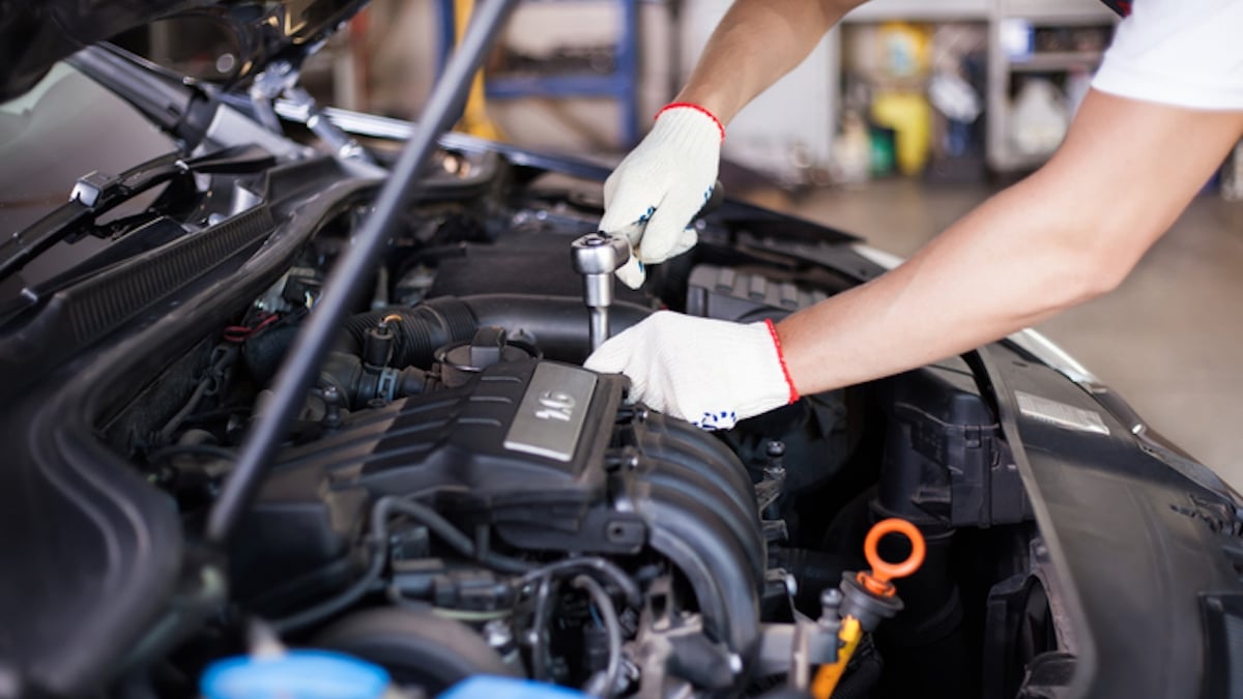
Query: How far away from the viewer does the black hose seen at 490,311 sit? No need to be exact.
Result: Roughly 185cm from the viewpoint.
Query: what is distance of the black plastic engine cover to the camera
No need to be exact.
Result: It's 135cm away.
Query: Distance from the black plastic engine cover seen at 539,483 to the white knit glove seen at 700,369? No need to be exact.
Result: roughly 31cm
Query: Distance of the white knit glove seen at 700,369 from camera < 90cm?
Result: No
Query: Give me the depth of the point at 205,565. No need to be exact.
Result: Looks like 118cm.
